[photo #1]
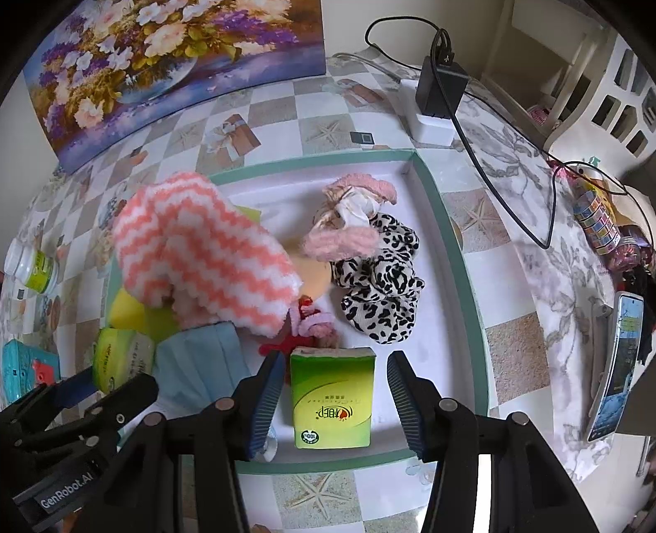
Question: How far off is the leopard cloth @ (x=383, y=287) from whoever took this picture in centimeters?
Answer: 14.7

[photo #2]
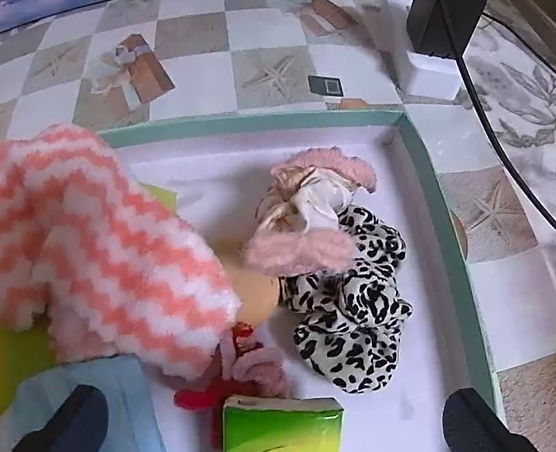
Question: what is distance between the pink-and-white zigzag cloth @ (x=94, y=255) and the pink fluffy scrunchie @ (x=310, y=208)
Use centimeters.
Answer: 9.3

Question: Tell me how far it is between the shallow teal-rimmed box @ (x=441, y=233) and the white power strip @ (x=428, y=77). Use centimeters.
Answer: 13.7

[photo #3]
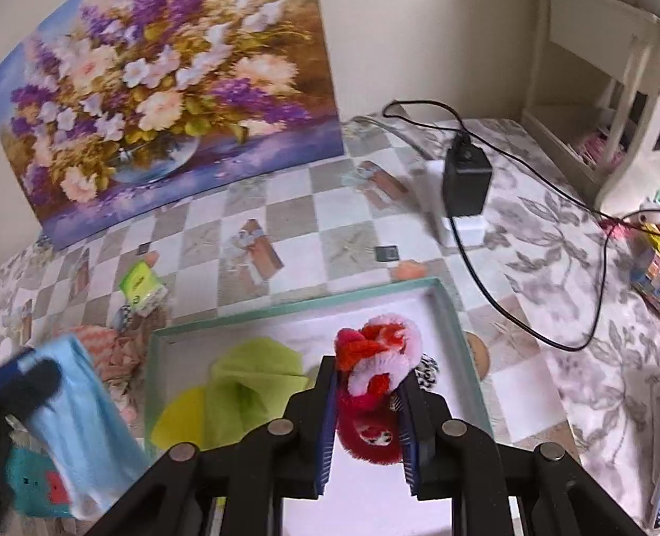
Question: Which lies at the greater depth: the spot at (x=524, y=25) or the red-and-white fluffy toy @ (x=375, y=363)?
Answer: spot at (x=524, y=25)

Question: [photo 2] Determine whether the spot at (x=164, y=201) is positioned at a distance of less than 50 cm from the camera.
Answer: yep

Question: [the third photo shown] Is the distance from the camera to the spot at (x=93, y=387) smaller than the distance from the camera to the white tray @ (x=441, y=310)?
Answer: yep

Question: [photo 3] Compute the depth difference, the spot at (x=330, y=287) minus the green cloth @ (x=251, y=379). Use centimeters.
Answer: 9.7

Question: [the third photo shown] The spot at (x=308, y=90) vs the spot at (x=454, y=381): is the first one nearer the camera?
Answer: nope

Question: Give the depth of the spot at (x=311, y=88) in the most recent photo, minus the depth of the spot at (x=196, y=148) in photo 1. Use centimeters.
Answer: 12.1

